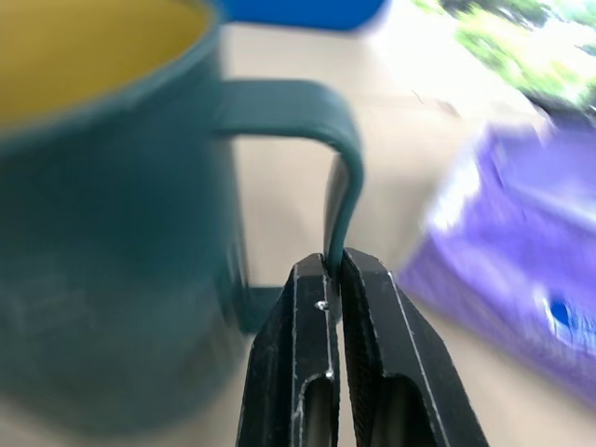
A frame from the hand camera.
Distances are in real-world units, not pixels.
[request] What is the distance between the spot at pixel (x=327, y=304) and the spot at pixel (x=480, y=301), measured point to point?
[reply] 7.9 centimeters
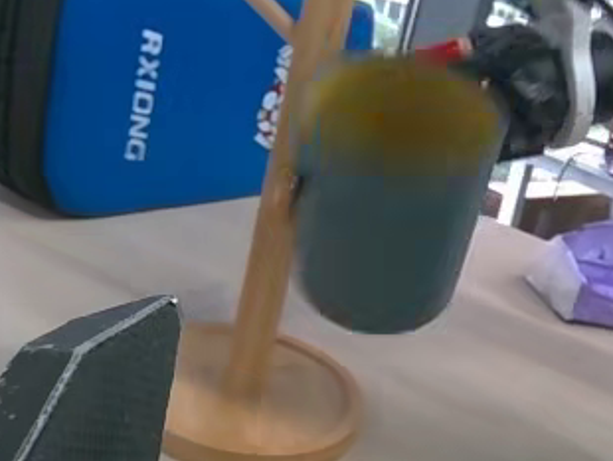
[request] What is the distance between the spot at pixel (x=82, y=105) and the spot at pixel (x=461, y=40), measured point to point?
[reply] 24.9 centimeters
